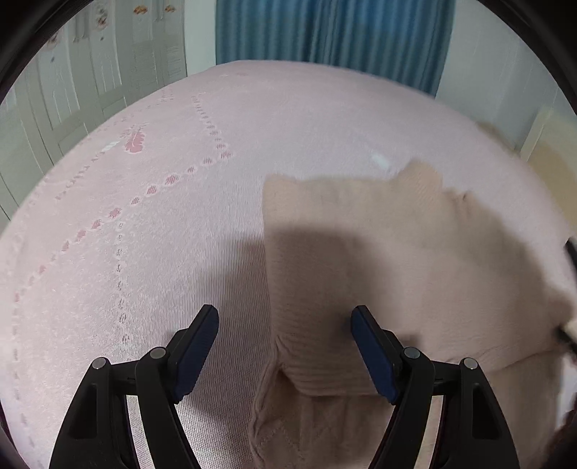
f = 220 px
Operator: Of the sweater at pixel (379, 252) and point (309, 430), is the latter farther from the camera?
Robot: No.
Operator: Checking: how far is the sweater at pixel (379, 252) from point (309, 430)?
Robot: 13.2cm.
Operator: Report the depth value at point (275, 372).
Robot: 10.9cm.
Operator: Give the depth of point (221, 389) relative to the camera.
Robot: 10.7cm.
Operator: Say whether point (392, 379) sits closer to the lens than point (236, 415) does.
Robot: Yes.
